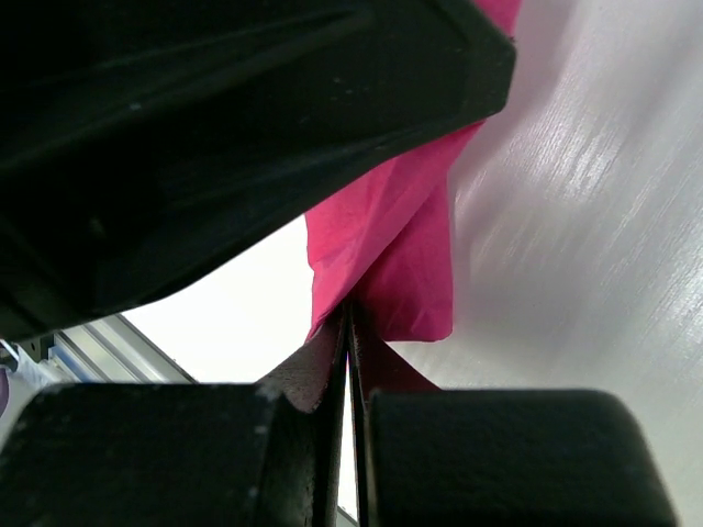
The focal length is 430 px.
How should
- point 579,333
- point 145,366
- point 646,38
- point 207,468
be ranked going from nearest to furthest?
point 207,468 < point 646,38 < point 579,333 < point 145,366

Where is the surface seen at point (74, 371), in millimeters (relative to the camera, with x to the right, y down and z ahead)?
(-200, 78, 305)

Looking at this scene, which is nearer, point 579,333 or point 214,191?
point 214,191

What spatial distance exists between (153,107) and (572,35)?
0.10 m

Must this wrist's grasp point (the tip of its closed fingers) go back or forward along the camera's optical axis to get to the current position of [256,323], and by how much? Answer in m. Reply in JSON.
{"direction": "forward", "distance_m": 0.043}

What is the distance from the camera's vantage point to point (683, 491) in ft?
0.37

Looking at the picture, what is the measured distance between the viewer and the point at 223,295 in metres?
0.20

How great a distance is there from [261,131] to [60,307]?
36 millimetres

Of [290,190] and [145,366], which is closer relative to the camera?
[290,190]

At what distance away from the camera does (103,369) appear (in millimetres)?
283

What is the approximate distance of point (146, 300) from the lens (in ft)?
0.20

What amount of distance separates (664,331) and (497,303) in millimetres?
42

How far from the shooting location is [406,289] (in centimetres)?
13.1

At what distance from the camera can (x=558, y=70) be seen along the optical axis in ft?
0.35

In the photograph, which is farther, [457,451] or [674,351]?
[674,351]

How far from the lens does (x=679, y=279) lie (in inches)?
4.06

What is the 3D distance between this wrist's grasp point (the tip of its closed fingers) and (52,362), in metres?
0.29

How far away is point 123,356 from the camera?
264 mm

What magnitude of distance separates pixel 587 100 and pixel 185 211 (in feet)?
0.32

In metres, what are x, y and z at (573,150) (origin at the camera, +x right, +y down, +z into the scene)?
(0.056, -0.029, 0.109)

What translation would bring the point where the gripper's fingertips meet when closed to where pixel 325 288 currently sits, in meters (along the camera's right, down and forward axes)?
(-0.007, -0.009, 0.001)

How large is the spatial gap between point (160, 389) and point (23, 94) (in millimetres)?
36

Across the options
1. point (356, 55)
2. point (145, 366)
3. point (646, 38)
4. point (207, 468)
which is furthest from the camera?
point (145, 366)

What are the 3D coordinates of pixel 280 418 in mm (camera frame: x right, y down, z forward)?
(-6, 13, 37)

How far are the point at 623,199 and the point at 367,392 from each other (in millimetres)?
81

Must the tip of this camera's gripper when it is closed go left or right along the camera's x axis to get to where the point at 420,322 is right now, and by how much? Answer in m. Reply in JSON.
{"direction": "right", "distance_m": 0.023}

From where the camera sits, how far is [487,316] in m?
0.13
